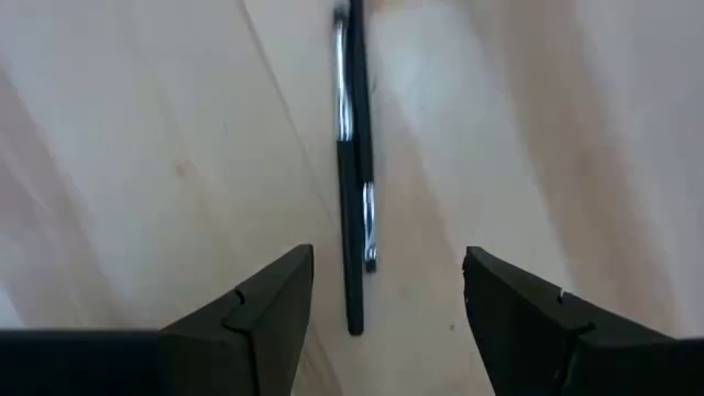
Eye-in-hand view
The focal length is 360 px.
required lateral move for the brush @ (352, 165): left
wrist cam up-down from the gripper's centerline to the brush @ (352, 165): up by 1.6 cm
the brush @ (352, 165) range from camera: 15.1 cm
